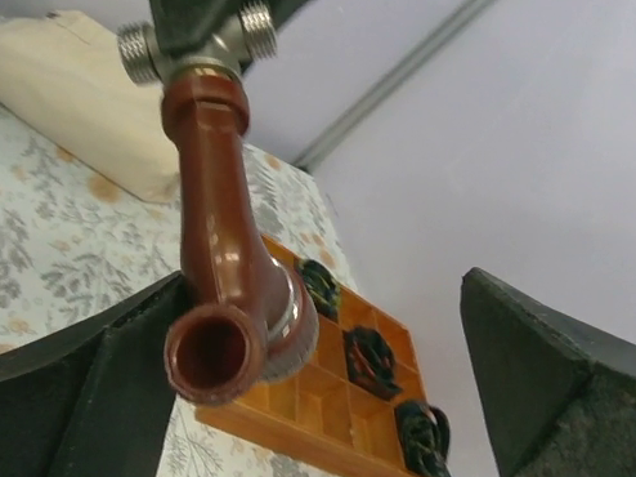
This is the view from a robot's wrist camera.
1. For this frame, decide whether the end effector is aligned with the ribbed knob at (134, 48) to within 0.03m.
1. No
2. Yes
1
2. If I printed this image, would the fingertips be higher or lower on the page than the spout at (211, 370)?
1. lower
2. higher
2
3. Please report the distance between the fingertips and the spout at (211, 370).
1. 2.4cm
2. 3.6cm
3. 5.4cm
3
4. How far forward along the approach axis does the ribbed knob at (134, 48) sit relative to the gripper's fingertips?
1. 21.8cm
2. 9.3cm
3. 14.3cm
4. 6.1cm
4
